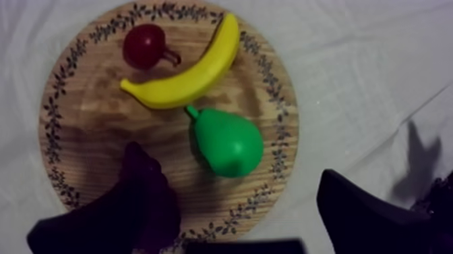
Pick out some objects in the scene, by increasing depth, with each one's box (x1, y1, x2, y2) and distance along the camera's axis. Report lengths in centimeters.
green toy pear: [186, 106, 264, 178], 25.7 cm
yellow toy banana: [121, 14, 239, 109], 27.6 cm
round wooden plate: [39, 0, 299, 252], 28.2 cm

